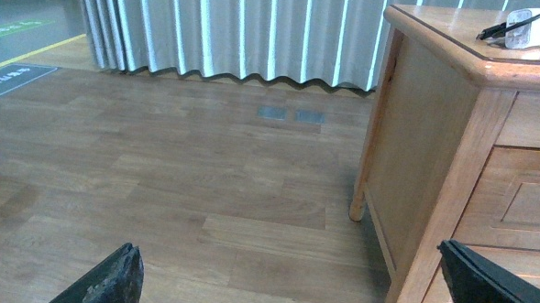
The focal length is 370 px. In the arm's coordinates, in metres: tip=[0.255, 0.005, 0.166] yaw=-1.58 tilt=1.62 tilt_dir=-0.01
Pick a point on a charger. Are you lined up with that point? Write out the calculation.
Charger: pixel (521, 30)
Going straight down, the gripper lands: below the image
Offset right in the image ≈ 0.284 m
Offset up in the image ≈ 0.345 m
Image right, in the arm's axes = (cos(yaw), sin(yaw)) = (cos(-1.58), sin(-1.58)) = (-0.009, -1.000)
Image up, in the arm's axes = (-sin(yaw), cos(yaw)) = (1.000, -0.009)
Move = offset right * image right + offset up * image up = 0.284 * (-0.009, -1.000) + 0.345 * (1.000, -0.009) = (0.342, -0.287) m
Target = tip + move = (0.255, 0.005) + (0.342, -0.287) = (0.597, -0.282) m
Distance to move = sqrt(0.342^2 + (-0.287)^2) = 0.446 m
Lined up (within 0.02 m)? 0.446 >= 0.02, so no
